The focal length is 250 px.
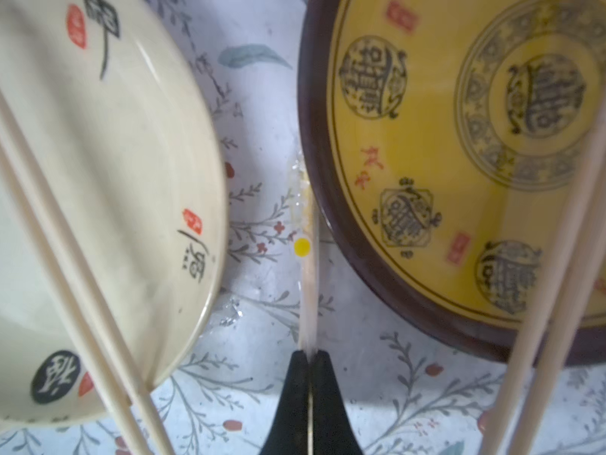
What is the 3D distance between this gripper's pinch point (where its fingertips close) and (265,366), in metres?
0.021

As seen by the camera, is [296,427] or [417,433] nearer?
[296,427]

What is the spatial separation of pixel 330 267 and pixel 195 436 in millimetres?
93

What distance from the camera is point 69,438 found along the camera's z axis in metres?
0.120

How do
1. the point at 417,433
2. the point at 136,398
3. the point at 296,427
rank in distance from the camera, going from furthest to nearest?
the point at 417,433 > the point at 136,398 > the point at 296,427

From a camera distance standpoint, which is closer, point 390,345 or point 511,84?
point 511,84

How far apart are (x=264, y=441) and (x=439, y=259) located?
102mm

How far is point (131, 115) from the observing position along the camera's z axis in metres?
0.089

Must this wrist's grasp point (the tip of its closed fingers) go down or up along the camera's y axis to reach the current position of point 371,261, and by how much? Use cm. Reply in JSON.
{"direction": "up", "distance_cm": 3.9}

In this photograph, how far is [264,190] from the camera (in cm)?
9.4

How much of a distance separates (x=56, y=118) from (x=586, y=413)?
0.224 meters

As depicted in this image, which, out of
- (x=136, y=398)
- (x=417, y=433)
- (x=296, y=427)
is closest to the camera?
(x=296, y=427)

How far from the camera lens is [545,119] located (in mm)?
78

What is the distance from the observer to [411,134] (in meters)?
0.082

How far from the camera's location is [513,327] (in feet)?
0.265

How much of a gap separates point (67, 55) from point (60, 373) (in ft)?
0.356

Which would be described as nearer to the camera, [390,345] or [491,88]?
[491,88]

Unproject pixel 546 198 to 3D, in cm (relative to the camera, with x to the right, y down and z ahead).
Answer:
(8.1, -0.9, 8.2)

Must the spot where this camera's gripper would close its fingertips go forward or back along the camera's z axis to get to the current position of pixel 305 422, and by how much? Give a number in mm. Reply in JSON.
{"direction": "back", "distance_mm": 31}

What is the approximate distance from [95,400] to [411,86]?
0.150 m

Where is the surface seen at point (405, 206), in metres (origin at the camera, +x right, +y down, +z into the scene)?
(0.035, -0.007, 0.085)

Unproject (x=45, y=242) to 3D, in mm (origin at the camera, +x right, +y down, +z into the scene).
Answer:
(-77, 4, 79)

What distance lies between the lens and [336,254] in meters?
0.096

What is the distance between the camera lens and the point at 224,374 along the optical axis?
0.108 metres

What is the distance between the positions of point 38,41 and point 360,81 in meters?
0.108

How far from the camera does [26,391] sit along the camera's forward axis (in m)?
0.100

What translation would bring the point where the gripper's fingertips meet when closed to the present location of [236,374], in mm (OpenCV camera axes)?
(-31, 8, 11)
